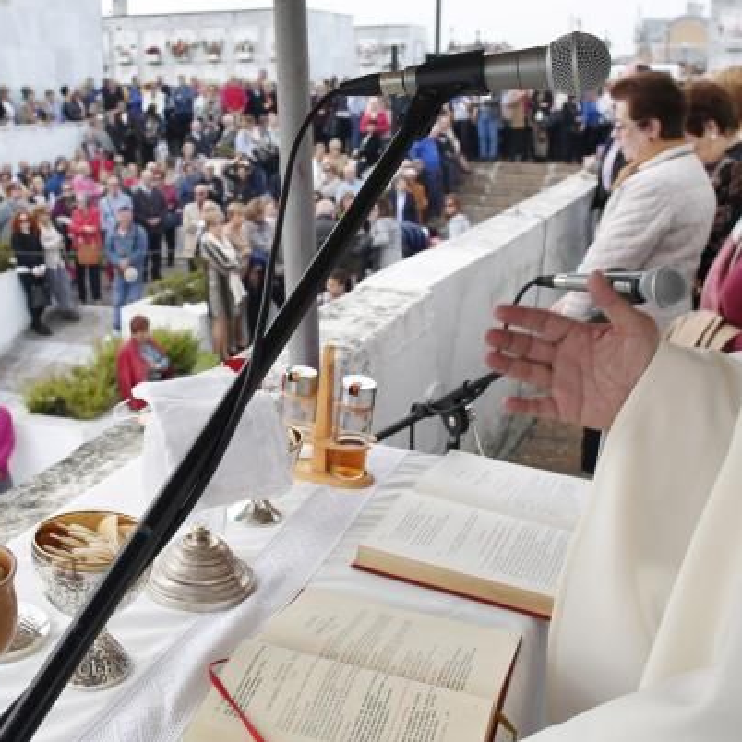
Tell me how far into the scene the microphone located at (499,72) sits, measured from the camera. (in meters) 0.757 m
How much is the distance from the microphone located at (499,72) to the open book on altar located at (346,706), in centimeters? 44.1 cm
